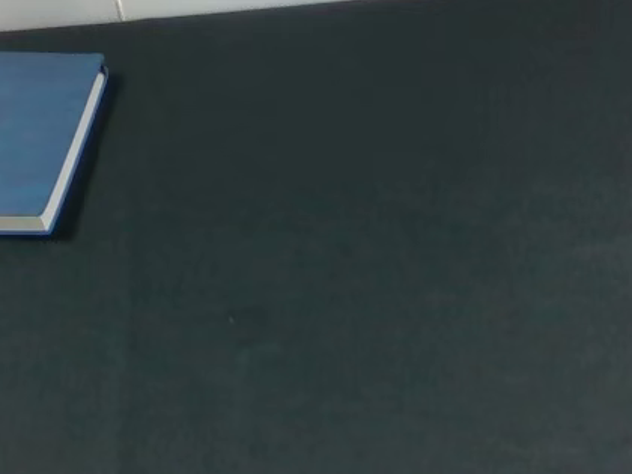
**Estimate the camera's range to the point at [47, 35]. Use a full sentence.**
The distance between the lens and the point at [47, 35] is 0.628 meters.

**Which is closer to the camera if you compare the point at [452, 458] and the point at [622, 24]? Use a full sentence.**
Between the point at [622, 24] and the point at [452, 458], the nearer to the camera turns out to be the point at [452, 458].

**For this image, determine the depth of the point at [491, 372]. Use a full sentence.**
Looking through the camera, the point at [491, 372] is about 0.426 meters away.

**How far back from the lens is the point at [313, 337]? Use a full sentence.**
The z-distance from the camera to the point at [313, 337] is 0.443 meters.

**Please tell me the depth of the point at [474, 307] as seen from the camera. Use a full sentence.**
From the look of it, the point at [474, 307] is 0.452 meters from the camera.

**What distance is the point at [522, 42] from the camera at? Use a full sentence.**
The range from the camera to the point at [522, 42] is 0.604 meters.

